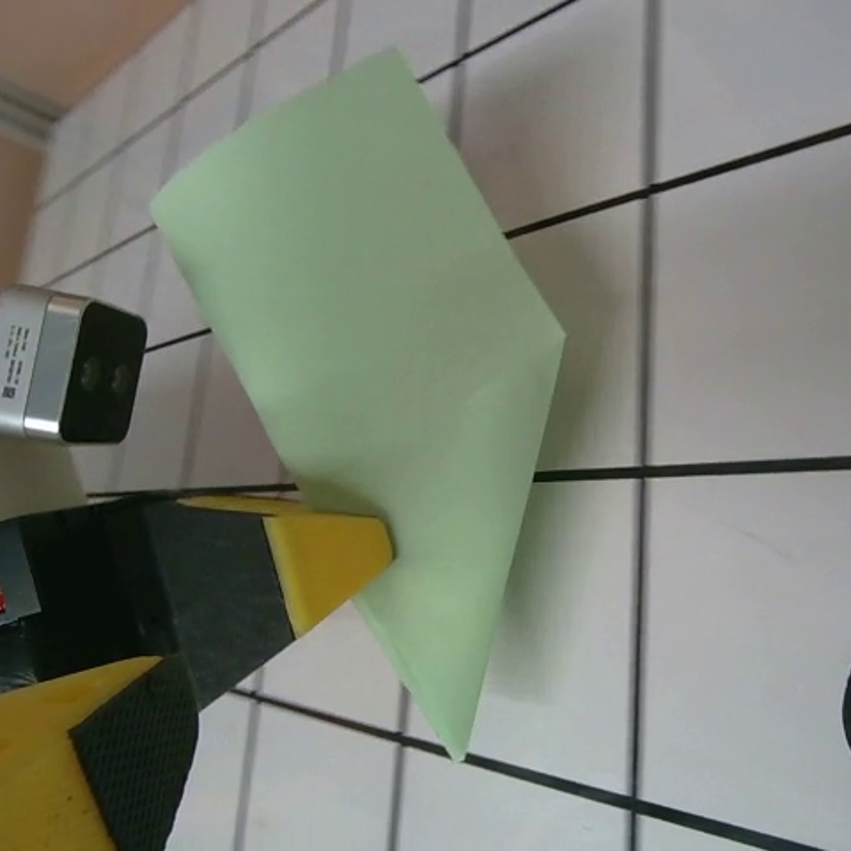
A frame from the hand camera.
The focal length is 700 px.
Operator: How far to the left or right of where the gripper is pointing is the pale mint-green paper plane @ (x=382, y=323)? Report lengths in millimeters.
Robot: 40 mm left
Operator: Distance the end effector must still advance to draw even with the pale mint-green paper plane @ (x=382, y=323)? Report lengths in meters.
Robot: 0.141 m
